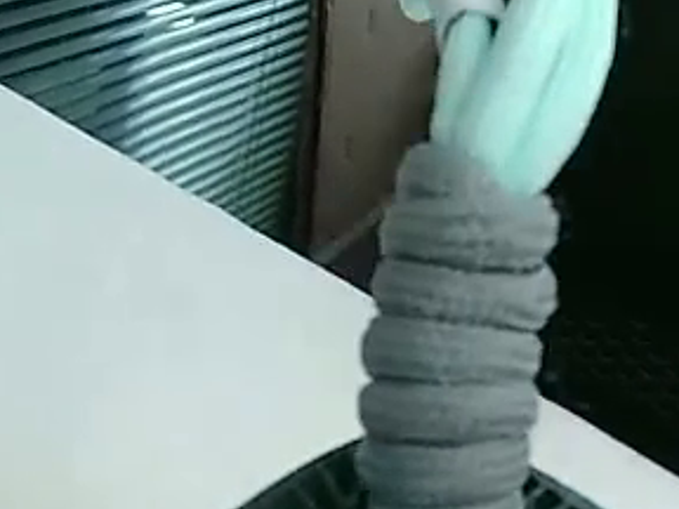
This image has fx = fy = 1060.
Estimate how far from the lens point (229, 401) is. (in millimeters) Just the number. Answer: 445
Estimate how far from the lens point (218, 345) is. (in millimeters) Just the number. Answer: 471
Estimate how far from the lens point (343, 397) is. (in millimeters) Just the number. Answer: 456
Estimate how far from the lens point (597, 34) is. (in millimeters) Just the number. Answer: 122
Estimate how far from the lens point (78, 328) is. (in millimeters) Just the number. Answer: 468
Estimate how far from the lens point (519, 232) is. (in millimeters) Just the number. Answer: 115
